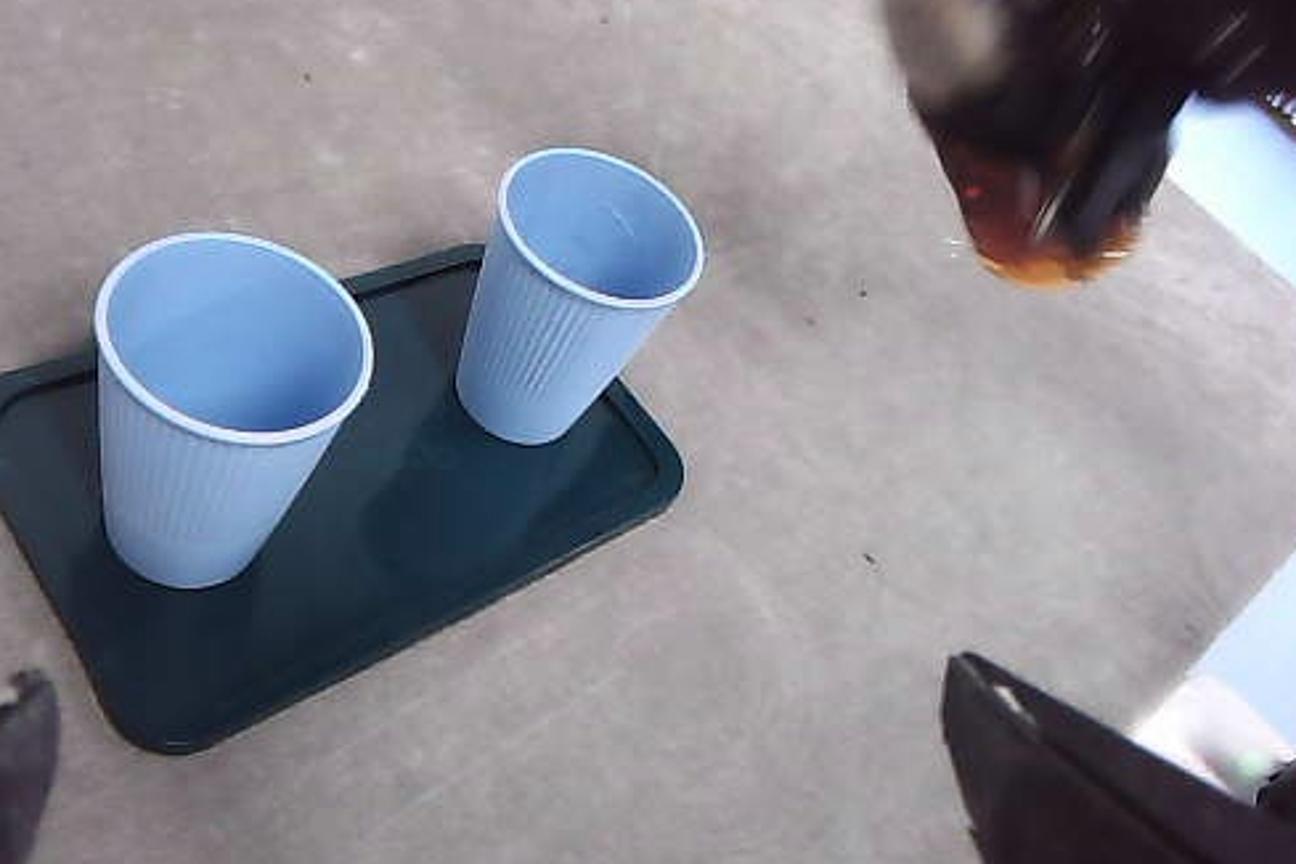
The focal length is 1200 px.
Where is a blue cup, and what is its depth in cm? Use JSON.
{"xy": [234, 351], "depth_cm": 41.7}
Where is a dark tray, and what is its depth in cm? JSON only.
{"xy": [422, 518], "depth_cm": 48.4}
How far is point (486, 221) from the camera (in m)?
0.617
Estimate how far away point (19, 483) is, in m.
0.431
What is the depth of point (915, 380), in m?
0.653
